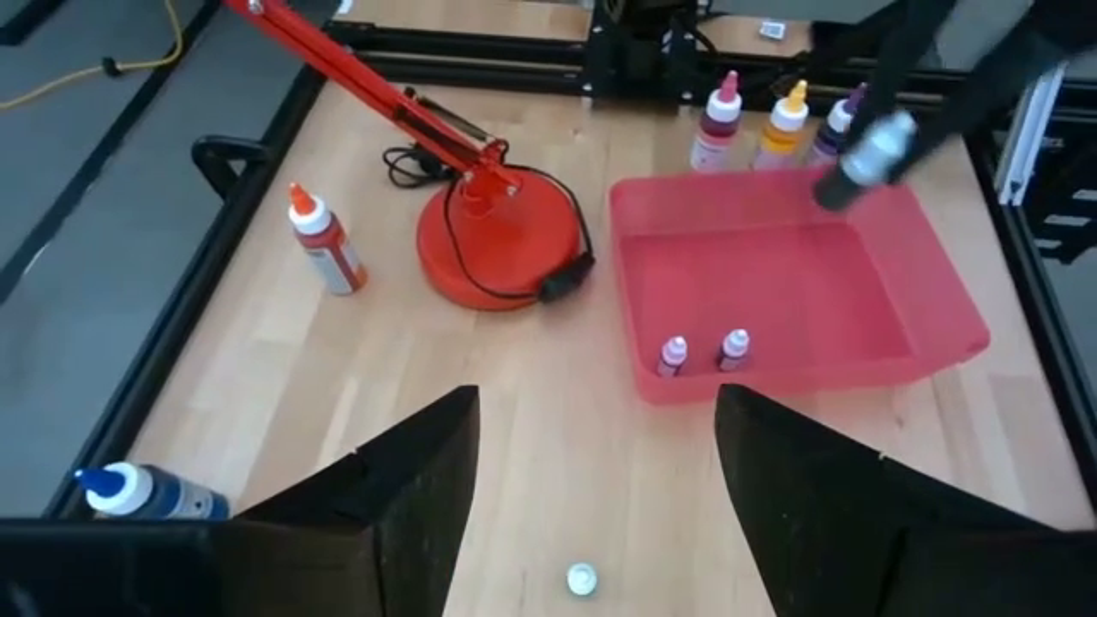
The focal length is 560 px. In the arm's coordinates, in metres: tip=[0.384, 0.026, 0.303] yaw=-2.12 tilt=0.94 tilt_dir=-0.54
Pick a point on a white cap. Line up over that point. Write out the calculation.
White cap: at (580, 573)
Where the gripper would land: (576, 599)
Gap right in the image ≈ 0.002 m
Gap up in the image ≈ 0.015 m
Image right, in the arm's axes = (cos(yaw), sin(yaw)) = (cos(-2.12), sin(-2.12)) = (-0.522, -0.853)
Image up, in the arm's axes = (-sin(yaw), cos(yaw)) = (0.853, -0.522)
Move = gap right × image right + gap up × image up = 0.002 × (-0.522, -0.853) + 0.015 × (0.853, -0.522) = (0.012, -0.010) m
Target = tip + move = (0.384, 0.026) + (0.012, -0.010) = (0.396, 0.016) m
Distance to move = √(0.012² + (-0.010)²) = 0.016 m
Lined up before the move (within 0.02 m)? 0.016 < 0.02, so yes
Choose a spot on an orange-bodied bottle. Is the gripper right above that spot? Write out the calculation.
Orange-bodied bottle: at (321, 237)
Where the gripper would land: (576, 599)
Gap right in the image ≈ -0.193 m
Gap up in the image ≈ 0.243 m
Image right, in the arm's axes = (cos(yaw), sin(yaw)) = (cos(-2.12), sin(-2.12)) = (-0.522, -0.853)
Image up, in the arm's axes = (-sin(yaw), cos(yaw)) = (0.853, -0.522)
Move = gap right × image right + gap up × image up = -0.193 × (-0.522, -0.853) + 0.243 × (0.853, -0.522) = (0.308, 0.038) m
Target = tip + move = (0.384, 0.026) + (0.308, 0.038) = (0.692, 0.064) m
Distance to move = √(0.308² + 0.038²) = 0.310 m
Lined up (within 0.02 m)? 0.310 ≥ 0.02, so no
